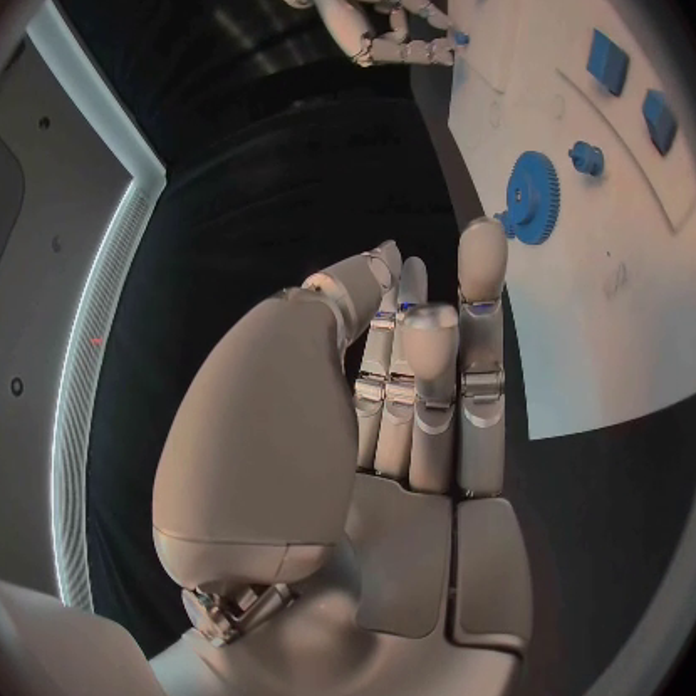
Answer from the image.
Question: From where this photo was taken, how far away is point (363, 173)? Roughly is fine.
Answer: roughly 0.72 metres

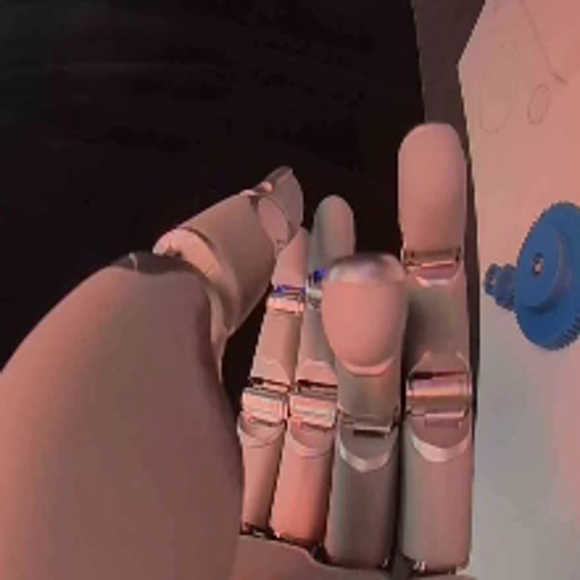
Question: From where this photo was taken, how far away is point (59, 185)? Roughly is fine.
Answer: roughly 0.63 metres

